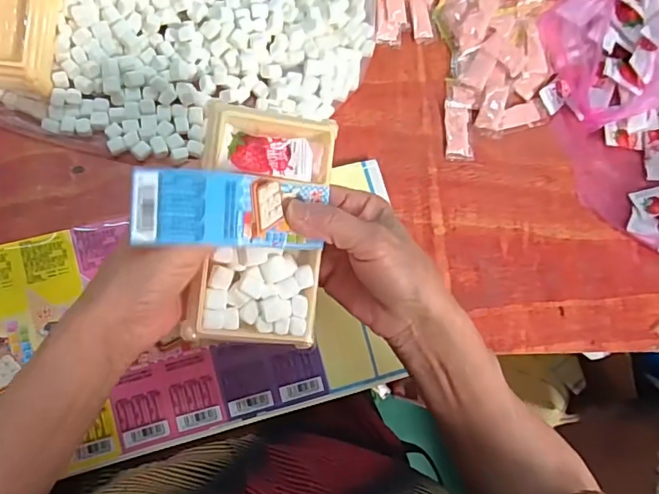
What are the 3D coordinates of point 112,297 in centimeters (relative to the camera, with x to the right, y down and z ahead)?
(-10.9, 2.5, 23.3)

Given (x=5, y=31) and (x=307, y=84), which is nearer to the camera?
(x=5, y=31)

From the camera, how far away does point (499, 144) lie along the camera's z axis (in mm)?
470

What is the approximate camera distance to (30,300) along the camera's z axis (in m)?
0.331

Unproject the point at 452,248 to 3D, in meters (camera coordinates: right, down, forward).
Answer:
(0.098, 0.001, 0.445)

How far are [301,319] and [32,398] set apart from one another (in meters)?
0.153

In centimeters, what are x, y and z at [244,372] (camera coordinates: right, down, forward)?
(-6.7, 9.6, 37.6)

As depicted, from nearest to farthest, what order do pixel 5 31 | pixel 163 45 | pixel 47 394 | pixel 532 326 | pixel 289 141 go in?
pixel 47 394
pixel 289 141
pixel 5 31
pixel 163 45
pixel 532 326

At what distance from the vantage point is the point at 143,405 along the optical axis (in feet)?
1.153

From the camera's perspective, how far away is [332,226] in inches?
11.03

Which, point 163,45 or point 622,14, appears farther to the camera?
point 622,14

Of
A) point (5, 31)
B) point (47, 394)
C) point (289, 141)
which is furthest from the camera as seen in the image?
point (5, 31)

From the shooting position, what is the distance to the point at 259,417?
38.1cm

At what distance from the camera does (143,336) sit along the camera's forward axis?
0.260 meters

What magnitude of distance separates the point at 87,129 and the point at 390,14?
0.282m

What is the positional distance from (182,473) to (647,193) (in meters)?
0.462

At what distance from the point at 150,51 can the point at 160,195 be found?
0.212 metres

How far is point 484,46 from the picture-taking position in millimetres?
475

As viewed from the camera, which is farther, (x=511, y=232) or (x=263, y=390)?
(x=511, y=232)

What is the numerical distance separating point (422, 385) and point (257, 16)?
31.1cm

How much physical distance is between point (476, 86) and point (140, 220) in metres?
0.344

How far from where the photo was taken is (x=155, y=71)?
0.383 meters

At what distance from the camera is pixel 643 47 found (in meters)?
0.492
